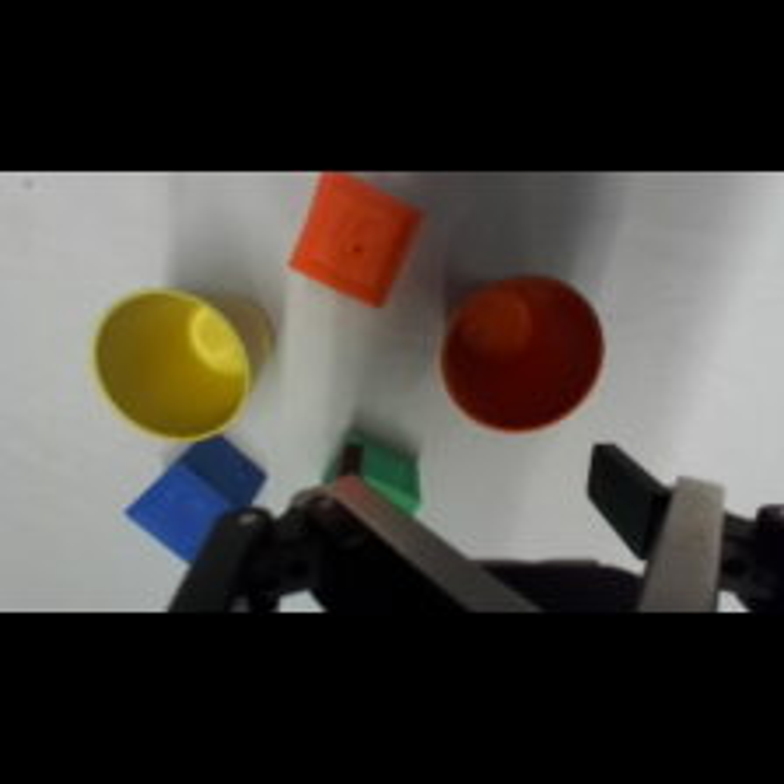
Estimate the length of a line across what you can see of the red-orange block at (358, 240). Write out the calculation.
True size ~ 5.2 cm
Edges: (310, 218), (402, 261)
Size in pixels = sqrt((402 - 310)**2 + (261 - 218)**2) = 102 px
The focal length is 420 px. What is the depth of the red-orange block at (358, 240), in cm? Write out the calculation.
Depth = focal length * true size / size in pixels = 420 * 5.2 / 102 = 21.4 cm
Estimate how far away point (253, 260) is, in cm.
26.9
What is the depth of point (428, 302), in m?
0.276
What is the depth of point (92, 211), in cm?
26.1
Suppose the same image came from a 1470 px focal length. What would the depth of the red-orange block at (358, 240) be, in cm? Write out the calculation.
Depth = focal length * true size / size in pixels = 1470 * 5.2 / 102 = 74.9 cm
